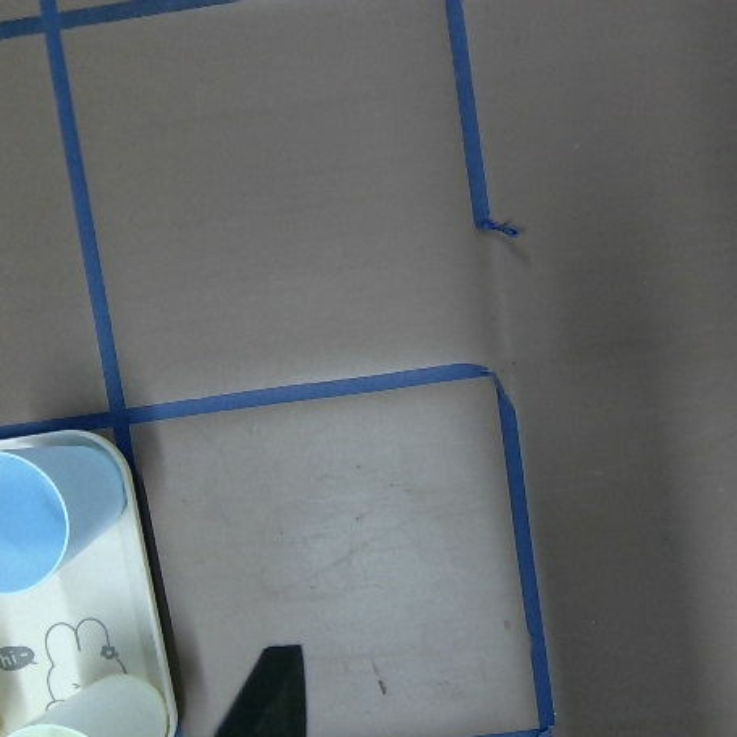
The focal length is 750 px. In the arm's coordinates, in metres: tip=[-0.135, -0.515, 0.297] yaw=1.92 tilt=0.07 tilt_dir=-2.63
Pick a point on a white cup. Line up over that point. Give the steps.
White cup: at (92, 734)
Going straight down, the gripper lands at: (512, 462)
Gap right in the image: about -0.230 m
Gap up in the image: about -0.135 m
Image right, in the arm's axes = (cos(yaw), sin(yaw)) = (cos(1.92), sin(1.92)) = (-0.342, 0.940)
Image up, in the arm's axes = (-sin(yaw), cos(yaw)) = (-0.940, -0.342)
Move = gap right * image right + gap up * image up = -0.230 * (-0.342, 0.940) + (-0.135) * (-0.940, -0.342) = (0.206, -0.170) m
New position = tip + move = (-0.135, -0.515) + (0.206, -0.170) = (0.071, -0.685) m
Length of the move = sqrt(0.206^2 + (-0.170)^2) = 0.267 m
Lined up already (within 0.02 m)? 0.267 >= 0.02, so no
